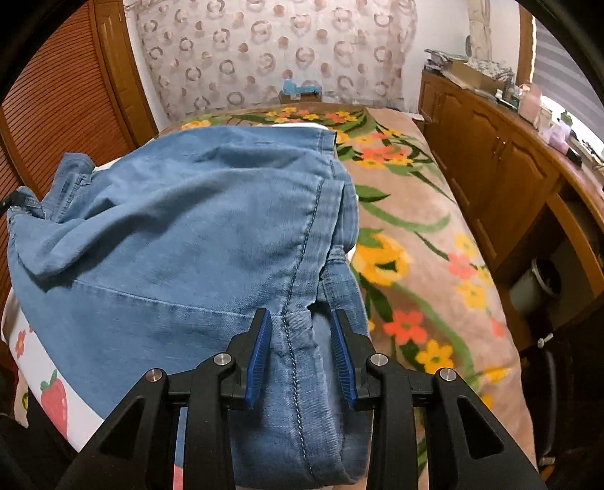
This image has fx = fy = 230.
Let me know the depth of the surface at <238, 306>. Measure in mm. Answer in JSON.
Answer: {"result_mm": 132}
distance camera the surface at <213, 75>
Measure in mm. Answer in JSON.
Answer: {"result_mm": 1431}
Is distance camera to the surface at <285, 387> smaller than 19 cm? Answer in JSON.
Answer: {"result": true}
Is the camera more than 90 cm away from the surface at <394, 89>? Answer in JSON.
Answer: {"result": true}
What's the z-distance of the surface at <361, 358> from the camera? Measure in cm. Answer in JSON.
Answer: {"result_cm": 8.2}
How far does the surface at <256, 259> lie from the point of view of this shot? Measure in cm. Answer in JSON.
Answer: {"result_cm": 14.7}
